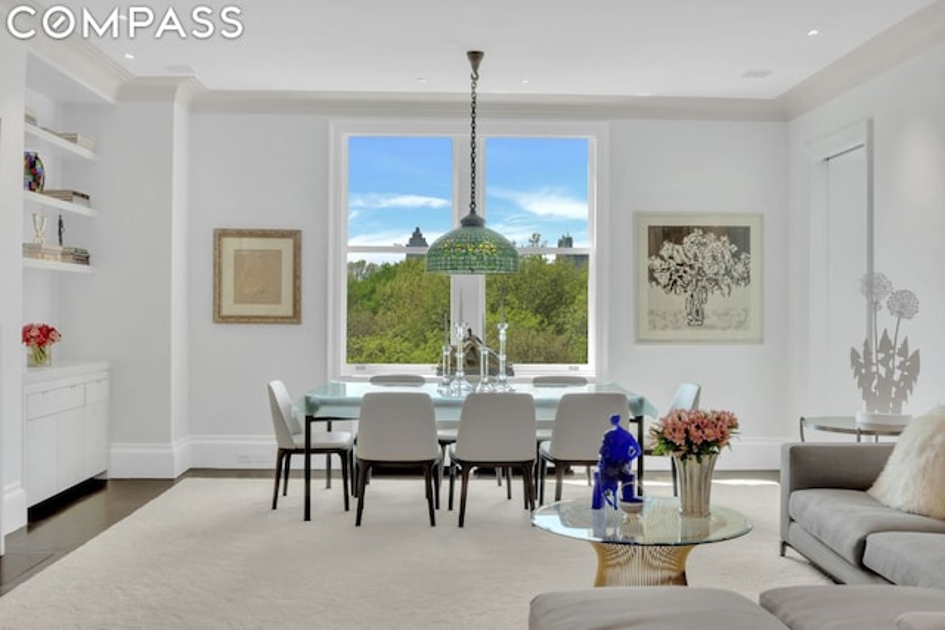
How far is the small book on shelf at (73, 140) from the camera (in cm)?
592.2
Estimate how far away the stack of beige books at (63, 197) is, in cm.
578.7
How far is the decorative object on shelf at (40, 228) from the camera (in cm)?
560.2
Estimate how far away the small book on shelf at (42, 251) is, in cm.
538.7
